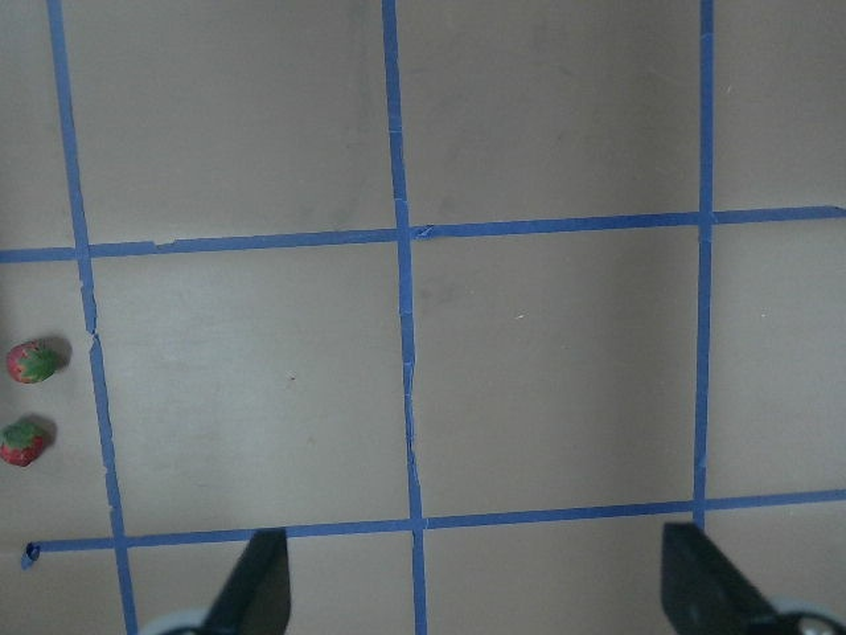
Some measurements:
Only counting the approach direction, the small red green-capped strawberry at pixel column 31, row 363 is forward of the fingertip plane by 28.8 cm.
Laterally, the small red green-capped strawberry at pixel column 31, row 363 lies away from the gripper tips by 30.5 cm left.
